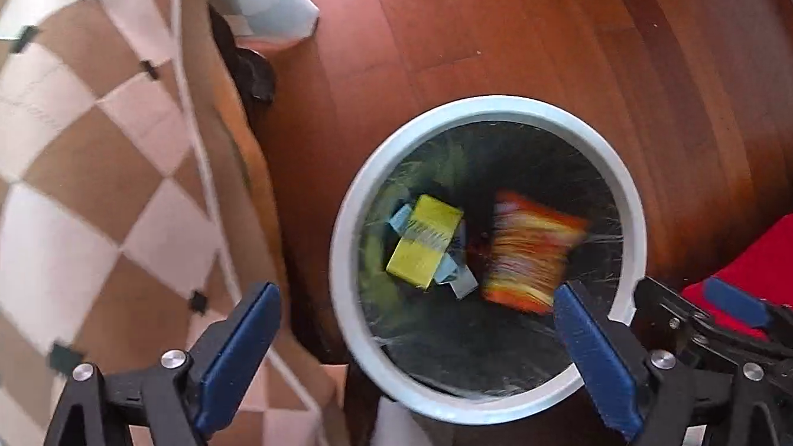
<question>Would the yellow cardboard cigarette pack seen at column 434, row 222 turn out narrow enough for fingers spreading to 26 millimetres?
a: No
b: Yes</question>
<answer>a: No</answer>
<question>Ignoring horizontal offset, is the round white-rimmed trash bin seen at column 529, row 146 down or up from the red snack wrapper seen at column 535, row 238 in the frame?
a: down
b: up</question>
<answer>b: up</answer>
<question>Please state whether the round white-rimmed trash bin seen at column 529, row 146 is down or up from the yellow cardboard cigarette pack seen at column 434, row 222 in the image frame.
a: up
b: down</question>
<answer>a: up</answer>
